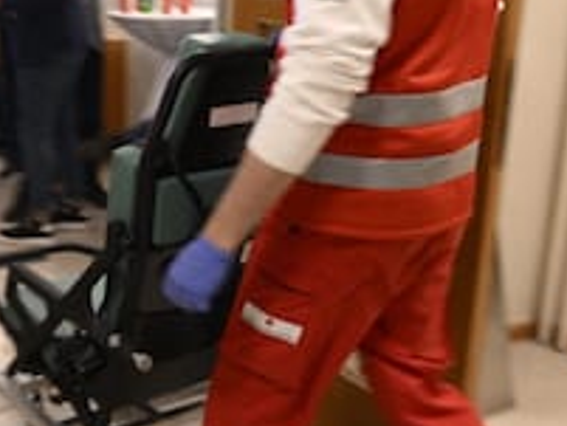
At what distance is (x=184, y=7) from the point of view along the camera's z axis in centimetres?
359

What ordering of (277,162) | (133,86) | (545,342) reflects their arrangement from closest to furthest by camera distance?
(277,162) → (545,342) → (133,86)

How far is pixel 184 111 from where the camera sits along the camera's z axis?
1.56 m

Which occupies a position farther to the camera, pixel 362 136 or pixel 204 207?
pixel 204 207

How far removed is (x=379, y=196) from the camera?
4.47 feet

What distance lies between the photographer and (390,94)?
134 cm

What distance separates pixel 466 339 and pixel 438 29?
89 cm

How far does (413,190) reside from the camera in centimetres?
139

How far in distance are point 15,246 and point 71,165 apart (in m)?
0.54

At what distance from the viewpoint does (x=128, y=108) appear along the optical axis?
422 centimetres

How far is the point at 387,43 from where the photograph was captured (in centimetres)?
132

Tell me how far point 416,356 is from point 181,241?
1.61ft

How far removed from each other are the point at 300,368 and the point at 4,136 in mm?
3341

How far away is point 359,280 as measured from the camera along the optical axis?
1416mm

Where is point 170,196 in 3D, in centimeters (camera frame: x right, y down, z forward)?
(-23, -4, 164)

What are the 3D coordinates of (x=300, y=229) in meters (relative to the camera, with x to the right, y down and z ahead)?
(0.02, 0.02, 1.40)

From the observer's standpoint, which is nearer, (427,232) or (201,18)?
(427,232)

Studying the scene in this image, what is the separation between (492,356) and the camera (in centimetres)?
250

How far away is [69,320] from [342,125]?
806 millimetres

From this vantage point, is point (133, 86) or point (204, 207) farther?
point (133, 86)

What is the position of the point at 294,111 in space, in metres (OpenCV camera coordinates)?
(0.01, -0.15, 1.21)

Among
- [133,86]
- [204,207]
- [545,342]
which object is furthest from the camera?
[133,86]

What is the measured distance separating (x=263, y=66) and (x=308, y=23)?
0.46 m
